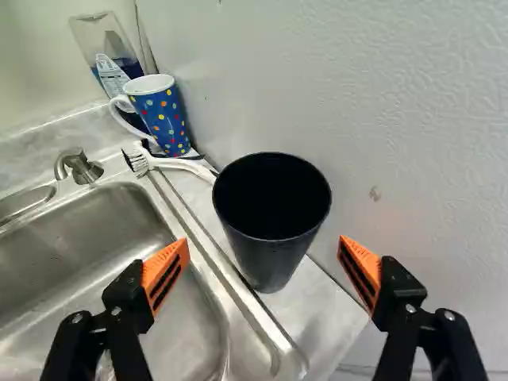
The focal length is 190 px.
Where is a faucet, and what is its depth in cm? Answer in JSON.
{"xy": [87, 171], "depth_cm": 37.3}
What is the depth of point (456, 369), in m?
0.075
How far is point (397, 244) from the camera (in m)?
0.152
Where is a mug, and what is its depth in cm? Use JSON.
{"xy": [151, 97], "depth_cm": 31.8}
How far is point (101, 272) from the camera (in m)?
0.445
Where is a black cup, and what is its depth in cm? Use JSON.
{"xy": [271, 196], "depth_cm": 19.9}
